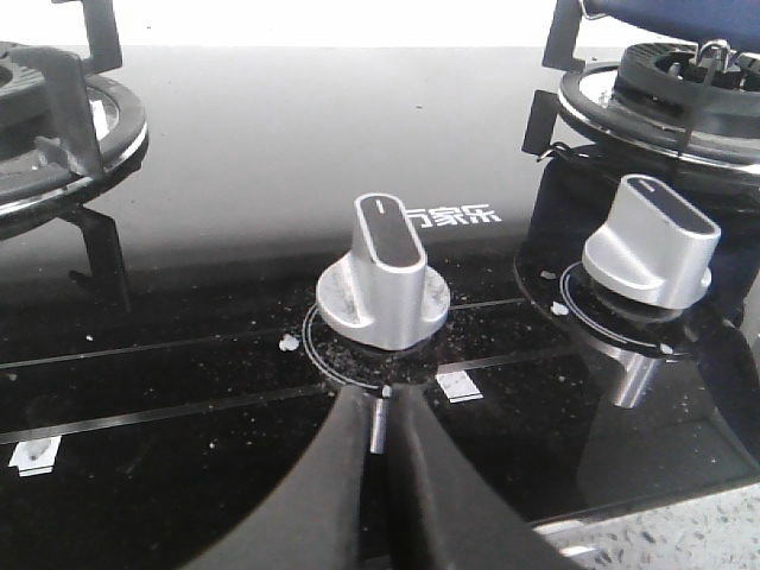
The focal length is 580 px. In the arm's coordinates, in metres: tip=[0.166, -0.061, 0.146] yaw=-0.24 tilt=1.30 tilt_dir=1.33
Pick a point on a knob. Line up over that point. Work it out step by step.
Knob: pixel (381, 296)
Going straight down, the gripper lands at: (369, 528)
Gap right in the picture ≈ 0.001 m
Gap up in the picture ≈ 0.054 m
Picture right, in the arm's axes = (cos(yaw), sin(yaw)) = (cos(-0.24), sin(-0.24)) = (0.971, -0.238)
Picture up, in the arm's axes = (-sin(yaw), cos(yaw)) = (0.238, 0.971)
Move = gap right * picture right + gap up * picture up = 0.001 * (0.971, -0.238) + 0.054 * (0.238, 0.971) = (0.014, 0.052) m
Goal = tip + move = (0.166, -0.061) + (0.014, 0.052) = (0.180, -0.009) m
Distance to move = sqrt(0.014^2 + 0.052^2) = 0.054 m
Lined up to begin with (within 0.02 m)? 0.054 >= 0.02, so no
